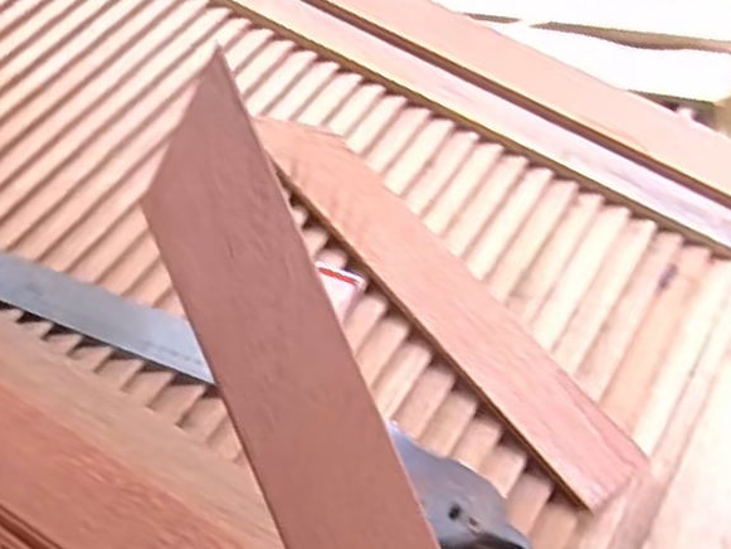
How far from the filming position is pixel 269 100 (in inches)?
32.12

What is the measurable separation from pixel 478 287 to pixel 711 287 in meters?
0.20

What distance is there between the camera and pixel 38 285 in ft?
2.28

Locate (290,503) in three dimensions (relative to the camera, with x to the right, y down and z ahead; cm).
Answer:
(-3.5, 10.5, 40.3)

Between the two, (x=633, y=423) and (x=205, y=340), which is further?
(x=633, y=423)

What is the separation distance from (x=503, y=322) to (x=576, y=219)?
134mm

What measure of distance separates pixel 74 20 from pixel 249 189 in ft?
1.77

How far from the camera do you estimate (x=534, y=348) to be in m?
0.68

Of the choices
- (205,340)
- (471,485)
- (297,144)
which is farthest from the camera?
(297,144)

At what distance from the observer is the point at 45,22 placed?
2.831 ft

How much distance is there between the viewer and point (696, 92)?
260.4 cm

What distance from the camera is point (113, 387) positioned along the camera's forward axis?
0.65 m

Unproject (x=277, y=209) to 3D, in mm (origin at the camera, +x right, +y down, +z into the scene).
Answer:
(-42, -31, 422)

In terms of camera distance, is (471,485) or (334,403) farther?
(471,485)

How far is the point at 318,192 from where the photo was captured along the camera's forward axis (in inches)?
29.26

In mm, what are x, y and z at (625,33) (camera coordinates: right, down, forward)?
(802, -742, 2682)

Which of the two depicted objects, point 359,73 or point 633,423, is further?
point 359,73

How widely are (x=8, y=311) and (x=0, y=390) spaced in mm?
77

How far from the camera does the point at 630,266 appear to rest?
0.74 metres

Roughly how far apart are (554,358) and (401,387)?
4.89 inches

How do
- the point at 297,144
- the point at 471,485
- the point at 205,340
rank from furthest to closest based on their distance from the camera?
the point at 297,144, the point at 471,485, the point at 205,340

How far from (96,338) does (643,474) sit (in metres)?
0.42

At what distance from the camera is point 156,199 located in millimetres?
419
